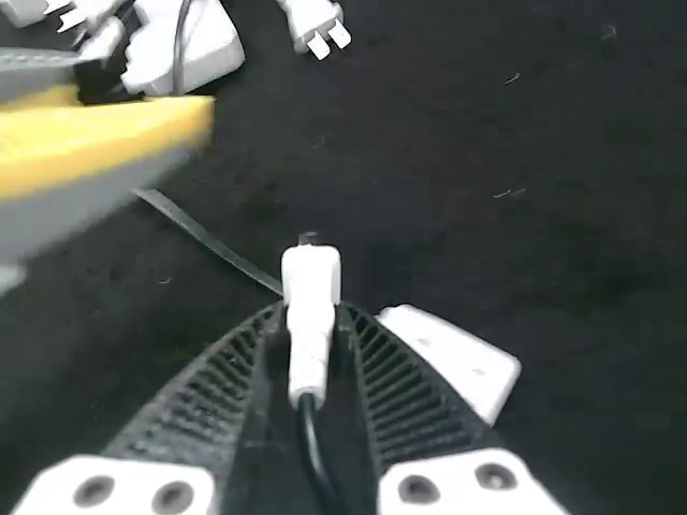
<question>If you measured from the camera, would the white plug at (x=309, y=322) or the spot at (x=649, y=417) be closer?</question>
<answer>The white plug at (x=309, y=322)</answer>
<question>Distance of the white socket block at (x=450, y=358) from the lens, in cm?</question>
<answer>16.9 centimetres</answer>
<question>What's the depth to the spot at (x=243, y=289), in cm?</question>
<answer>20.5 centimetres</answer>
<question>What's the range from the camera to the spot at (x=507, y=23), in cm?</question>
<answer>24.7 centimetres</answer>
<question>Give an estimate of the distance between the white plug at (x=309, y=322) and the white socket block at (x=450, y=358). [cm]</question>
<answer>6.8 centimetres</answer>
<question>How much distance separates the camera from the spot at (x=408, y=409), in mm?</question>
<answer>91 millimetres</answer>
